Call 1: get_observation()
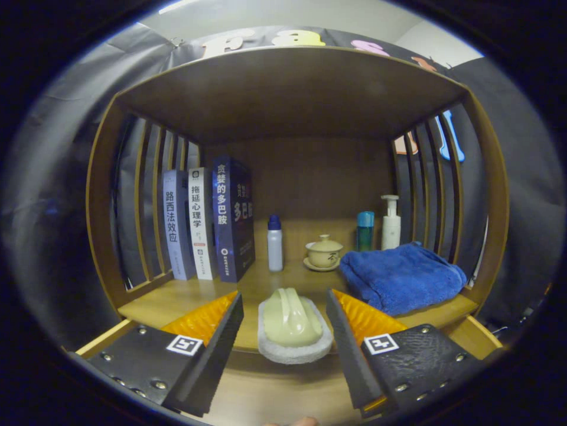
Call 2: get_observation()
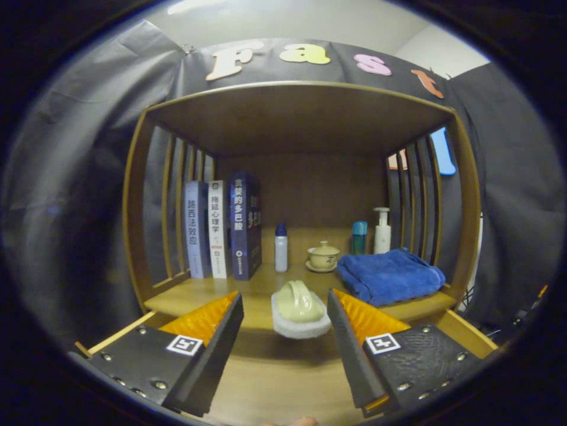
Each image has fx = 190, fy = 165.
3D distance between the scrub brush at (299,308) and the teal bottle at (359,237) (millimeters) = 317
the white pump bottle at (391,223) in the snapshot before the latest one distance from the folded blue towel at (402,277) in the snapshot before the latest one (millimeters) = 223
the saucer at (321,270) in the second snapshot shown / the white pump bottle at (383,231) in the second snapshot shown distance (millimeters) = 204
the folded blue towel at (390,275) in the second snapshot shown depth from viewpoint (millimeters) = 262
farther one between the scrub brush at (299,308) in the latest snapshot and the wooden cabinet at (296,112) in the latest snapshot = wooden cabinet
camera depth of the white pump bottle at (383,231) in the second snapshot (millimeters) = 459
